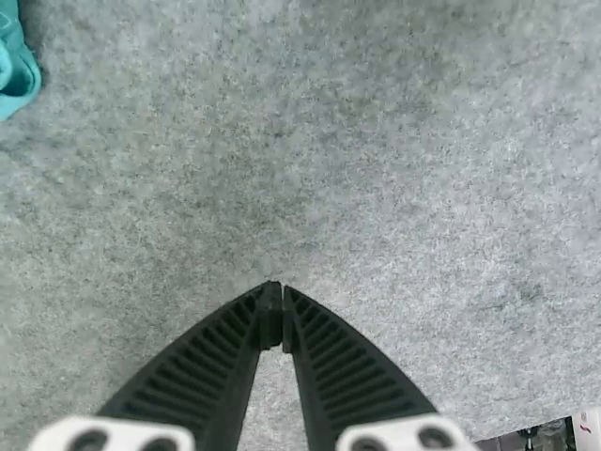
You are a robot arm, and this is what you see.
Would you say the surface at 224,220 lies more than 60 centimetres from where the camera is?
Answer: No
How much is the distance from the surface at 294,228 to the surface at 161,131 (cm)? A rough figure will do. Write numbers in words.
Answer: Eight centimetres
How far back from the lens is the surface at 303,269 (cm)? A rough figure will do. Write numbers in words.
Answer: Twenty-four centimetres
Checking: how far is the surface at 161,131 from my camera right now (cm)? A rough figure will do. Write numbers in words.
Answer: Twenty-one centimetres
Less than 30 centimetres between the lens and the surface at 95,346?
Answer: Yes
